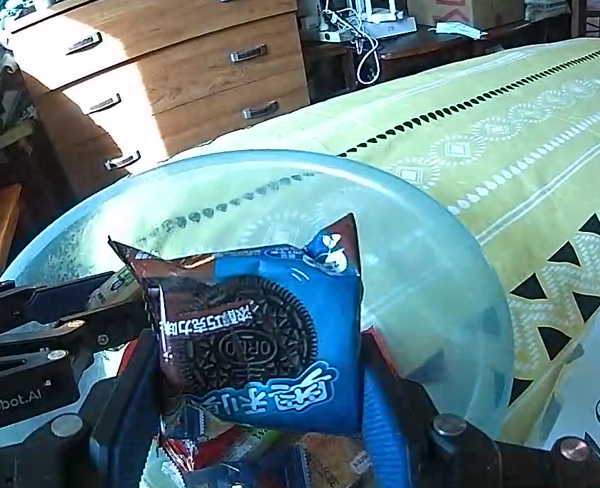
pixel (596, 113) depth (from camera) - 61.1 centimeters
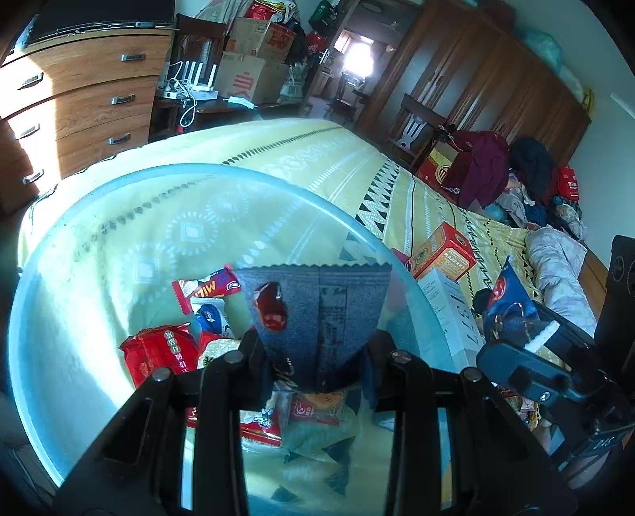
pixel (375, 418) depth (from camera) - 23.0 centimeters
